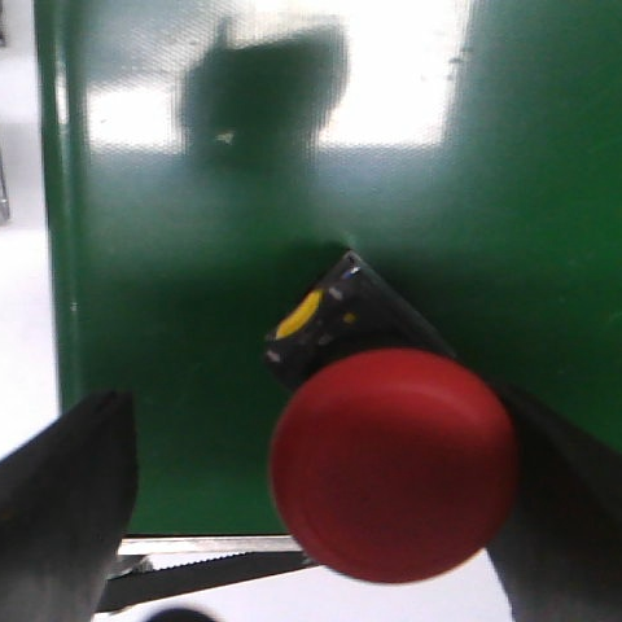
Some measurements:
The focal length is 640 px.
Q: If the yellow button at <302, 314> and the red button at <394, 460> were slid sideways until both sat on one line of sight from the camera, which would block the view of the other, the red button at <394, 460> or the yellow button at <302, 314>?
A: The red button
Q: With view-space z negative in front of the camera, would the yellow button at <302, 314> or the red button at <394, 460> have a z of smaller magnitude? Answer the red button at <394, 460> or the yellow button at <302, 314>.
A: The red button
